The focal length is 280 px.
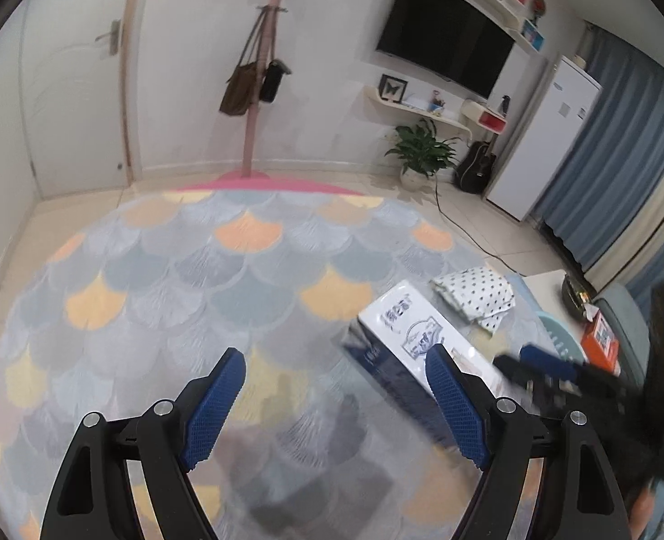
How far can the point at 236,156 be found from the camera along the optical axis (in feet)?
4.985

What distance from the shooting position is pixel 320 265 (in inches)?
9.21

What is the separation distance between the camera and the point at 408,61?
130.8cm

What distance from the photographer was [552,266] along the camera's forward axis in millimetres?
1975

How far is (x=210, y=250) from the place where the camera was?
21.6 centimetres

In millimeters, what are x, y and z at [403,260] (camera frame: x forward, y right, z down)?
(263, 69, -10)

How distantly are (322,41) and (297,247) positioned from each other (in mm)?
1519

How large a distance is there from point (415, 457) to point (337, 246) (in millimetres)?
185

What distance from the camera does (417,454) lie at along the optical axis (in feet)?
0.493

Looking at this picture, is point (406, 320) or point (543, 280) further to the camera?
point (543, 280)

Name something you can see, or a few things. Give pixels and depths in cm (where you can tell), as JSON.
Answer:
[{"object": "scale-patterned cloth", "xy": [201, 277], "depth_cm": 19.8}, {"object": "white polka-dot packet", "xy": [477, 295], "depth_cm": 24.3}, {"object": "white low table", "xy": [558, 291], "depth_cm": 97.0}, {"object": "orange box", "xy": [601, 340]}]

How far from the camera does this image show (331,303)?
8.38 inches

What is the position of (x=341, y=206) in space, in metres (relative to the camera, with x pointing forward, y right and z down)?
(0.293, 0.010, -0.068)

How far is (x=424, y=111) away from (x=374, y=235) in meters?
1.823

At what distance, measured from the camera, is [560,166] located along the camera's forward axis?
1753 millimetres

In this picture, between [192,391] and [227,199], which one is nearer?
[192,391]

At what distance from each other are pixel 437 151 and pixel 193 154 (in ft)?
5.123

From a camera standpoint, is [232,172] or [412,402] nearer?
[412,402]
